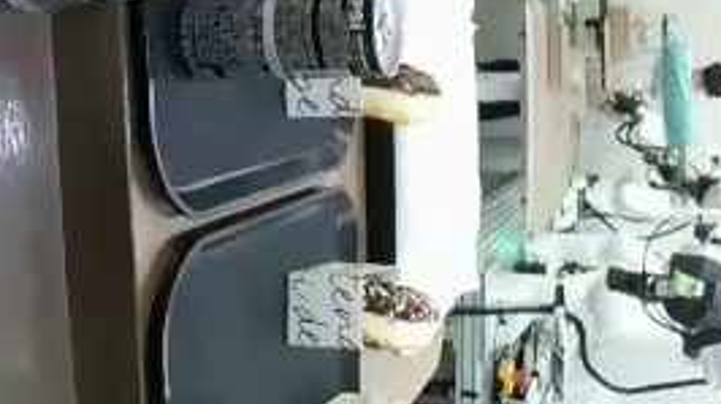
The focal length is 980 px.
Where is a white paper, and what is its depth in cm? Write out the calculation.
Location: (323, 318)
Edge pixels: (325, 264), (325, 345)
Span in the image = 345 − 264 = 81 px
True span ≈ 5.9 cm
Depth = focal length × true span / span in the image = 980 × 5.9 / 81 = 71.4 cm
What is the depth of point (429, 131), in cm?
87.0
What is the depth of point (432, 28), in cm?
86.3
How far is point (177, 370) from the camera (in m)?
0.53
